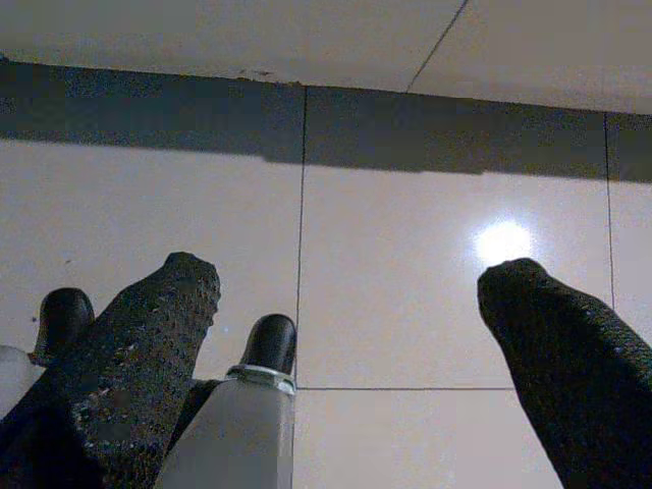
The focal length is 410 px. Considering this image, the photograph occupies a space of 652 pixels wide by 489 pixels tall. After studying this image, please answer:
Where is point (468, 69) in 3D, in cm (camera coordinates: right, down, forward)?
(19.8, -23.1, 56.9)

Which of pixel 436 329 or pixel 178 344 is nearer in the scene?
pixel 178 344

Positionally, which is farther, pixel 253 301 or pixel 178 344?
pixel 253 301

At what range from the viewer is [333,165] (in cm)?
68.9

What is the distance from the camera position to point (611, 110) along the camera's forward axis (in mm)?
686

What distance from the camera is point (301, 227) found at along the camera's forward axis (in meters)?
0.675

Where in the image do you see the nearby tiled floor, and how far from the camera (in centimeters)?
(387,295), 68.0 centimeters

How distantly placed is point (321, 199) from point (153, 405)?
621 mm

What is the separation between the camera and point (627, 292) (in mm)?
727

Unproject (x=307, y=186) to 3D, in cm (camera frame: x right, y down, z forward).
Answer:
(-2.8, -8.4, 68.2)

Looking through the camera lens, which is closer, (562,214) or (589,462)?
(589,462)

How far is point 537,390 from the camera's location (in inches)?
3.15

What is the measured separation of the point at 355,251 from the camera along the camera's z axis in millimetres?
681

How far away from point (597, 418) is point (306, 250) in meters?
0.612

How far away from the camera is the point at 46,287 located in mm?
630

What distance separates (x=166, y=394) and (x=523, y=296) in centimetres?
7.2

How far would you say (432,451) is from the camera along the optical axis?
66.3 cm

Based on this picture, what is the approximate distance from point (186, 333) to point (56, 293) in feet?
2.180
